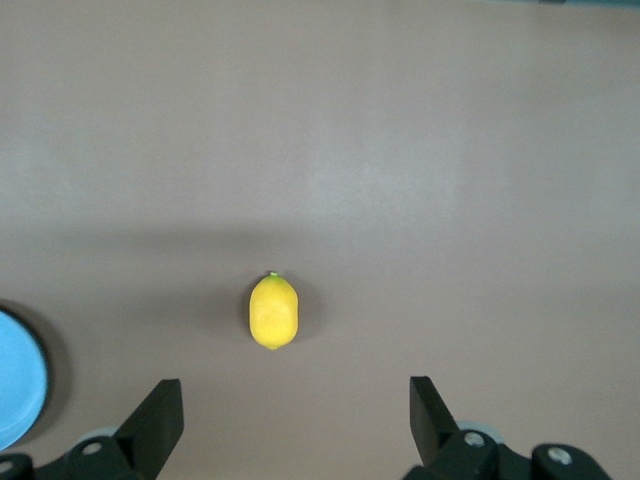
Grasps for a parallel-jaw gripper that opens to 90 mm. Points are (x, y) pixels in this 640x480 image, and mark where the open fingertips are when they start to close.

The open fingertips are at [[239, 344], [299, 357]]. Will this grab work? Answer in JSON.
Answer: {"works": false, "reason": "slips"}

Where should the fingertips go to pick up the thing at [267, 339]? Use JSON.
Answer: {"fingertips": [[243, 311], [306, 310]]}

